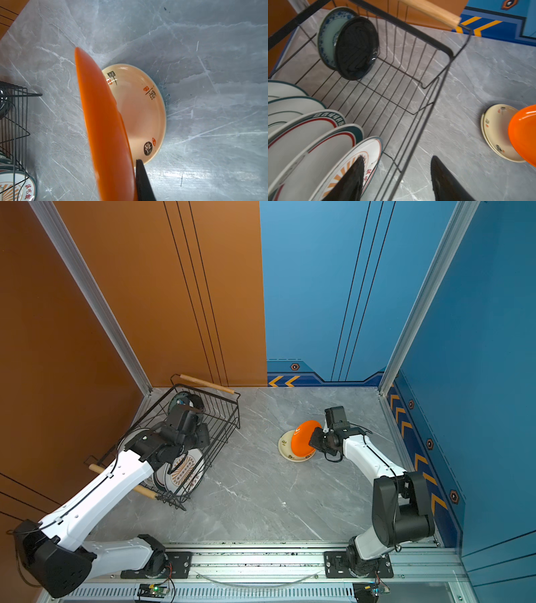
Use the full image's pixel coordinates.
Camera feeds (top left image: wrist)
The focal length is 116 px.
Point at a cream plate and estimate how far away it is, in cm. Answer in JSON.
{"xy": [142, 114], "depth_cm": 18.0}
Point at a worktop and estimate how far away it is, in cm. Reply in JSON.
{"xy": [220, 71], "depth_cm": 14.0}
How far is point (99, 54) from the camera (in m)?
0.224
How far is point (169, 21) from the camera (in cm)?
16.4
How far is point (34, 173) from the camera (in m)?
0.365
